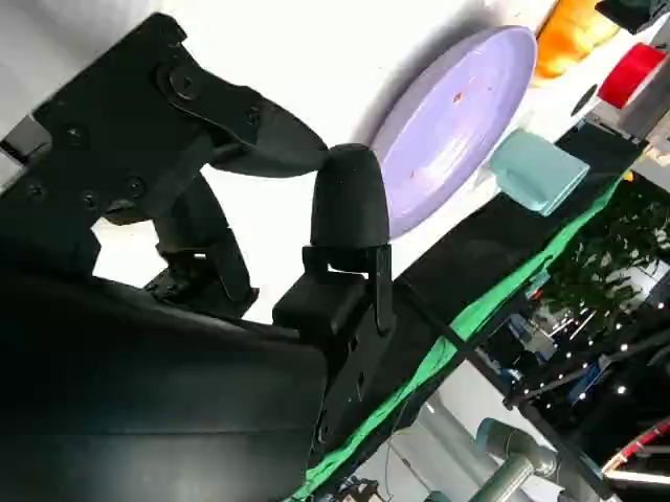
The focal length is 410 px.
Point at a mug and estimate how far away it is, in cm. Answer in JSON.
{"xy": [536, 173], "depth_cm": 48.3}
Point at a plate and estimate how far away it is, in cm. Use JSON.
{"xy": [461, 116], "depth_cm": 35.4}
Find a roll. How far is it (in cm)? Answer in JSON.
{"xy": [570, 32], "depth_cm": 33.9}
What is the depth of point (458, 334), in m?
0.957
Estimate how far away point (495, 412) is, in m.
1.584
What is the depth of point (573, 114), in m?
0.663
